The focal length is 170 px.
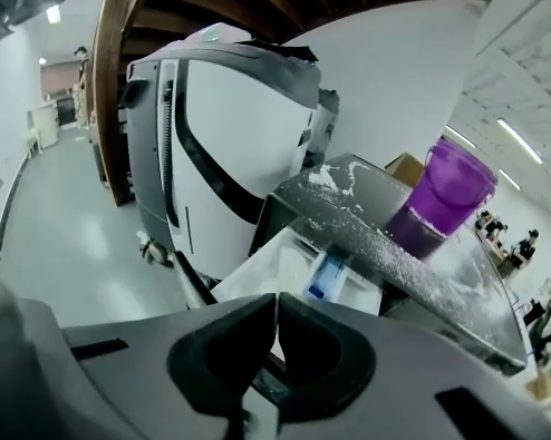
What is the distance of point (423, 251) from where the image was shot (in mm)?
205

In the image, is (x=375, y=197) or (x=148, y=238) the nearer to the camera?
(x=375, y=197)

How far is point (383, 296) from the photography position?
0.183 metres

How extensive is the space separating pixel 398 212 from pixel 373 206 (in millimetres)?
79

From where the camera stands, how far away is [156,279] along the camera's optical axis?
2.765ft

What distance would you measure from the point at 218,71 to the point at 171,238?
0.654m

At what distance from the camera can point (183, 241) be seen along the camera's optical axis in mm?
640

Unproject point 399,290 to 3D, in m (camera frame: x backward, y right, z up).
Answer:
(-0.149, 0.132, -0.077)

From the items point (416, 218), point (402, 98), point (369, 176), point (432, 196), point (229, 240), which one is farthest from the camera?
point (402, 98)

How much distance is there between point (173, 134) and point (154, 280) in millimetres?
844

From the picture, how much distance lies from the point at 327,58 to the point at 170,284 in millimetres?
2037

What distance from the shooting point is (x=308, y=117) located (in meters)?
0.483

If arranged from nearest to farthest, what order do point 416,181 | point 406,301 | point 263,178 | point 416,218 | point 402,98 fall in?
1. point 406,301
2. point 416,218
3. point 263,178
4. point 416,181
5. point 402,98

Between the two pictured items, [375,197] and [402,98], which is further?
[402,98]

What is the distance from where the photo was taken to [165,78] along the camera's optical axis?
316 millimetres

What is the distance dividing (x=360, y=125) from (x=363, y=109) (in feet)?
0.448

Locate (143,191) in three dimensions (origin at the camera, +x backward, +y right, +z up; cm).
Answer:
(-60.2, -56.0, 11.7)

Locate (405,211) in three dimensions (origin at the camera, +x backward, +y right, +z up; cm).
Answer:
(-30.9, 28.1, 1.7)

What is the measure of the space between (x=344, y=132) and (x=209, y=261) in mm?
1471

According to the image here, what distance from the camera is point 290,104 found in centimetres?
36.0

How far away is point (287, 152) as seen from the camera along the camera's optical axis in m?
0.475

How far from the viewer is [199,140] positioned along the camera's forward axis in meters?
0.393
